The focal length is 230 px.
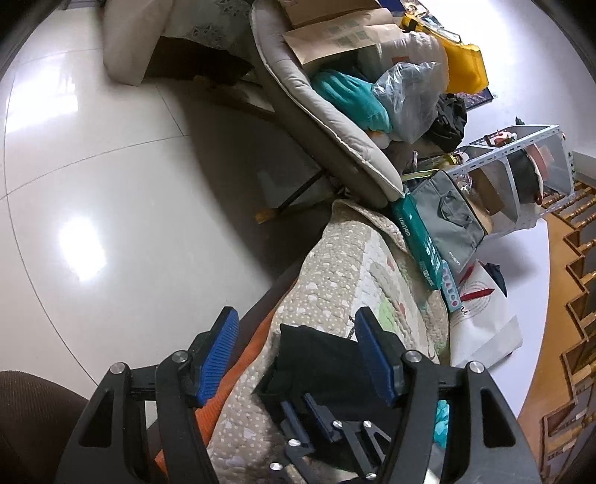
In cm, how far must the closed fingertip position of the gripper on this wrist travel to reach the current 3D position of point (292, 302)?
20.2

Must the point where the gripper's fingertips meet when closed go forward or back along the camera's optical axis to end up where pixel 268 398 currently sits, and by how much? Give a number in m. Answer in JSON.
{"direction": "forward", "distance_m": 0.061}

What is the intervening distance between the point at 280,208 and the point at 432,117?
697 mm

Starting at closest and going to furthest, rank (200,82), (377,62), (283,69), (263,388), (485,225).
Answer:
1. (263,388)
2. (283,69)
3. (377,62)
4. (200,82)
5. (485,225)

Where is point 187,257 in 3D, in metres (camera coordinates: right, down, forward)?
(-0.271, 0.016, 0.522)

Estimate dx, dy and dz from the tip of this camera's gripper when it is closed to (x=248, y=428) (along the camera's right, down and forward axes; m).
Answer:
(-0.048, 0.141, 0.041)

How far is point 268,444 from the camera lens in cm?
16.4

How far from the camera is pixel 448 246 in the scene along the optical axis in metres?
0.778

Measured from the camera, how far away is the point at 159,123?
0.554 m

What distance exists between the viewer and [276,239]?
2.697ft

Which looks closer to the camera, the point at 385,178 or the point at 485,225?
the point at 385,178

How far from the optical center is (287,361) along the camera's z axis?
0.758 feet

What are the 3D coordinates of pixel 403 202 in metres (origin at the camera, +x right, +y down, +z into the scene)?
(0.307, -0.139, 0.598)

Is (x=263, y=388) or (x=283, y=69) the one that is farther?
(x=283, y=69)

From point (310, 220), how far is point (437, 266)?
0.593 meters

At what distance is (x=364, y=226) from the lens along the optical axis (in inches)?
21.40

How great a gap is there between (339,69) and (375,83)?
10.9 centimetres

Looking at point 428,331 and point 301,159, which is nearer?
point 428,331

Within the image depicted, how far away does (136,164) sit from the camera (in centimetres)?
46.7

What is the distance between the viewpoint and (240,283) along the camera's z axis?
2.050ft

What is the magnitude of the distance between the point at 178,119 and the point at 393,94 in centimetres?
68.0

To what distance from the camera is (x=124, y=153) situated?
0.438 metres

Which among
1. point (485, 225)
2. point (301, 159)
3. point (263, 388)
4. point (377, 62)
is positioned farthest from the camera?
point (301, 159)

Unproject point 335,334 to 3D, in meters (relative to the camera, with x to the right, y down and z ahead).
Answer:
(0.053, 0.116, 0.297)

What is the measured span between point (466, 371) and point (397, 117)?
2.176ft

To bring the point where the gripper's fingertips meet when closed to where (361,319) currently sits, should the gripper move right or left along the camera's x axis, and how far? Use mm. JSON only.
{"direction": "right", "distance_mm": 31}

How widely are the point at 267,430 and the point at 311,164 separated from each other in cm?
134.2
